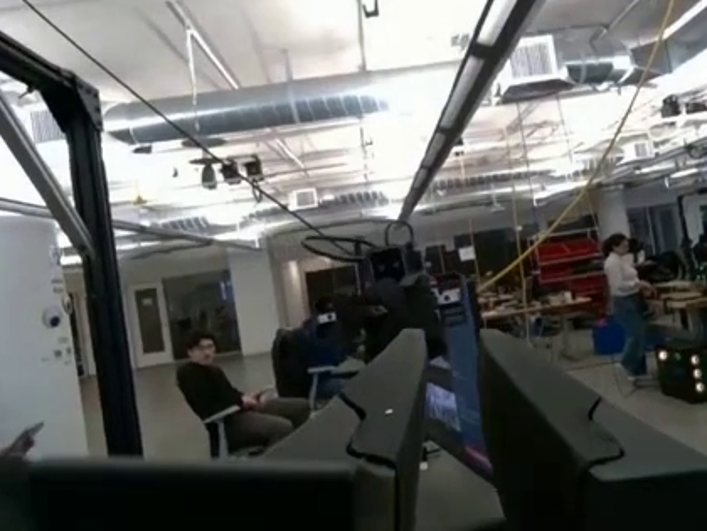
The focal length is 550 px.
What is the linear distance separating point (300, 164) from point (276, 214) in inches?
24.07

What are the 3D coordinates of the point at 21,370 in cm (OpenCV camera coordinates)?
(-229.2, 72.1, 398.7)

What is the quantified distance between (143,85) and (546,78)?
9.649 feet

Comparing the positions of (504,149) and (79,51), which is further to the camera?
(504,149)

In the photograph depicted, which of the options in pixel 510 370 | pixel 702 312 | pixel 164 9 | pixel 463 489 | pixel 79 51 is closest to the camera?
pixel 510 370

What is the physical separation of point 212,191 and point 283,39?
2.195 metres

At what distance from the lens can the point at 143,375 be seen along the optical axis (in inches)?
224.81

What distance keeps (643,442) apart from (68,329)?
4.810 m

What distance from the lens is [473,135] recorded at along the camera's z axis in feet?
17.887

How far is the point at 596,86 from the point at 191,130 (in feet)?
10.432

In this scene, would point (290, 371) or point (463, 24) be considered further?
point (290, 371)

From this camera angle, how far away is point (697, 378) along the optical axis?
15.396ft

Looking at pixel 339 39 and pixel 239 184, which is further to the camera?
pixel 239 184

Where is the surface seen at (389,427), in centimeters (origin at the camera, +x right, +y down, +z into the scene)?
(0.5, 2.0, 6.7)

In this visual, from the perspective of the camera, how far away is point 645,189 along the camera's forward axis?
5729 millimetres

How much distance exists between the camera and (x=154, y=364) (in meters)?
5.670

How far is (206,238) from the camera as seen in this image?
18.280 ft

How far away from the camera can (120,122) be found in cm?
405.7

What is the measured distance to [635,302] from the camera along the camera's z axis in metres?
5.520

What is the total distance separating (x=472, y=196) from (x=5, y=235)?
4159 mm

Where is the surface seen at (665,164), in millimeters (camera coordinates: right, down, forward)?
(3387, -1096, 5645)

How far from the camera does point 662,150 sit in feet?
18.096

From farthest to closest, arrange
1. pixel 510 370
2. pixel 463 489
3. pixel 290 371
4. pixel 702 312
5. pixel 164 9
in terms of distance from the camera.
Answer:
pixel 702 312
pixel 290 371
pixel 164 9
pixel 463 489
pixel 510 370
